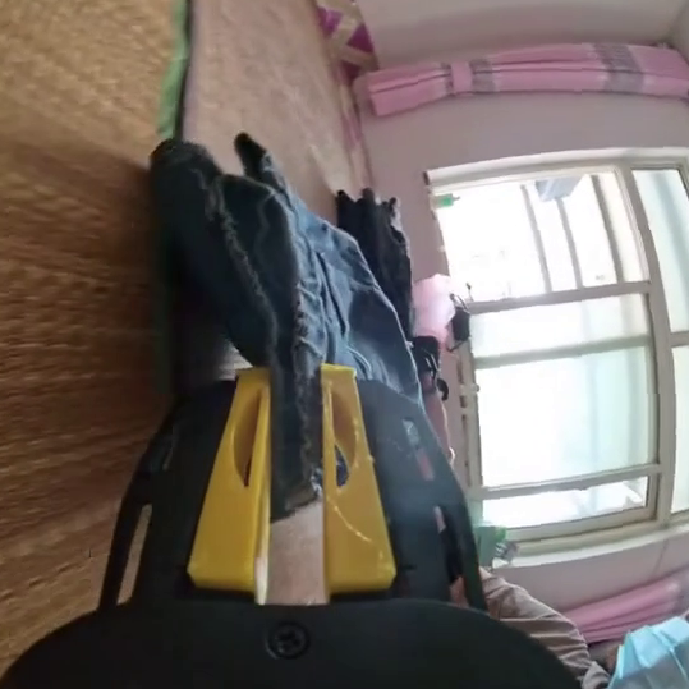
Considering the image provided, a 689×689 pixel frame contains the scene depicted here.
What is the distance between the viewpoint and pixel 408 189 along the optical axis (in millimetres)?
1926

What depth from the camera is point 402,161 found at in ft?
6.309

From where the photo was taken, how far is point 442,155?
1.873 metres

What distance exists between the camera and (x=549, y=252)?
1.900 meters

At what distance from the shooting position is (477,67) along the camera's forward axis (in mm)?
1616

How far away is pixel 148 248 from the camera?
21.2 centimetres

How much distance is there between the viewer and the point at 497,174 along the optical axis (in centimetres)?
186.3

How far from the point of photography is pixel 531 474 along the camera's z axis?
1.881m

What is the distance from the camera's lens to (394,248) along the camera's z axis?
2.838ft
